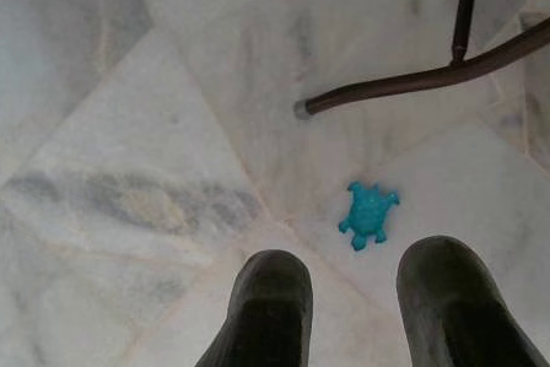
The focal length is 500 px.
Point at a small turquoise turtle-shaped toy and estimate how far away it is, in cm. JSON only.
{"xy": [367, 212], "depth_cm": 63.1}
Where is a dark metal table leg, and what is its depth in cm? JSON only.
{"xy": [479, 58], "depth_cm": 54.9}
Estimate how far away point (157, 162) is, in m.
0.667
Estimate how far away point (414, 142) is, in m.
0.635
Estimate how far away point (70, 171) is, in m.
0.675
